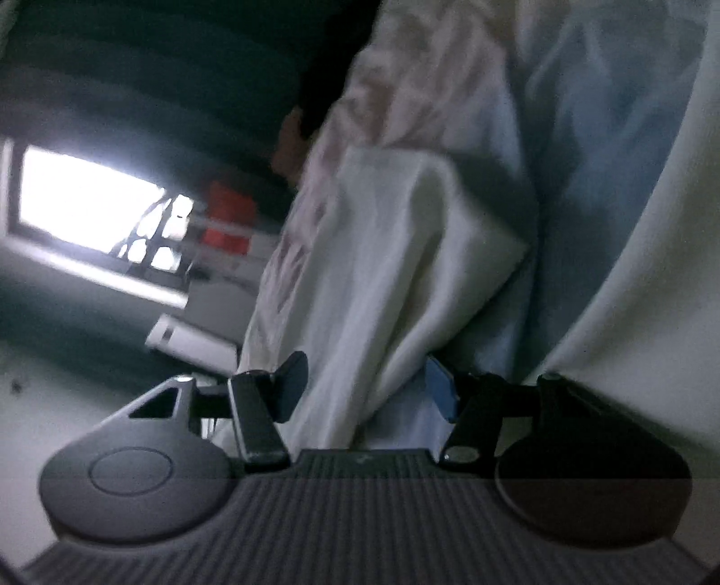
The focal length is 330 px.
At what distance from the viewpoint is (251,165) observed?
1.324 metres

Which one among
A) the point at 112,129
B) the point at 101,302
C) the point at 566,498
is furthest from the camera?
the point at 101,302

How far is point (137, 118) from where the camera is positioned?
1.073 meters

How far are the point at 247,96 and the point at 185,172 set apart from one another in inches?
16.87

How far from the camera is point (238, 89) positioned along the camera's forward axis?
114.6cm

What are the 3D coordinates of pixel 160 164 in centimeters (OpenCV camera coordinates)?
(-93.1, -54.4, 120.7)

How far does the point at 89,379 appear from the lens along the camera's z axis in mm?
1489

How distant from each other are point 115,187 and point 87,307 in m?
0.745

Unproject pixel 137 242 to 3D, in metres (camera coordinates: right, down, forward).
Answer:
(-0.826, -0.158, 0.972)

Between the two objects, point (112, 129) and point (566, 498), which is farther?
point (112, 129)

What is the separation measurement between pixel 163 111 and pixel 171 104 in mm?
50

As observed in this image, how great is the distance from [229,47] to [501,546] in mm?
1558

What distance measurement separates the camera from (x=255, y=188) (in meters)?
1.379

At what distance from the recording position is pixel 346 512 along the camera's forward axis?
0.044 m

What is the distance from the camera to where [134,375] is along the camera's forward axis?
1669mm

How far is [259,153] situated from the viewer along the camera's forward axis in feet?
4.288

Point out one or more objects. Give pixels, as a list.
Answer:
- white garment (387, 279)

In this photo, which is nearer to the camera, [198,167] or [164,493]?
[164,493]
